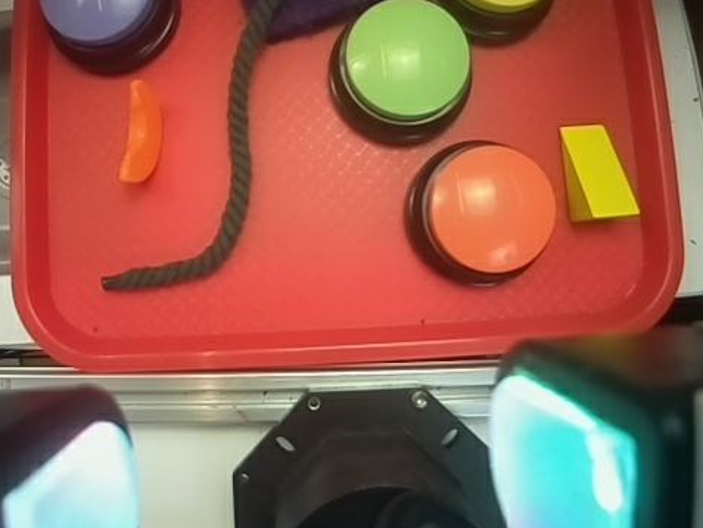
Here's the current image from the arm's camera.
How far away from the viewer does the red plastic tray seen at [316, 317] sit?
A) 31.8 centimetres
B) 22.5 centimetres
A)
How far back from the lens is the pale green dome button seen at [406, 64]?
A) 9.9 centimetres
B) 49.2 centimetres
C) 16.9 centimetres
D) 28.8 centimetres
D)
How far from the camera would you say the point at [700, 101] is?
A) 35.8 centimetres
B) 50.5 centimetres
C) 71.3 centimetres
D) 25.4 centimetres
A)
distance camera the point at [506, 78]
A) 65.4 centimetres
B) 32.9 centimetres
B)
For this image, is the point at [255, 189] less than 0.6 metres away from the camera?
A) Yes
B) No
A)
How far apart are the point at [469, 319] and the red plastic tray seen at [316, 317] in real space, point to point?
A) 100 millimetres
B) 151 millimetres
A)
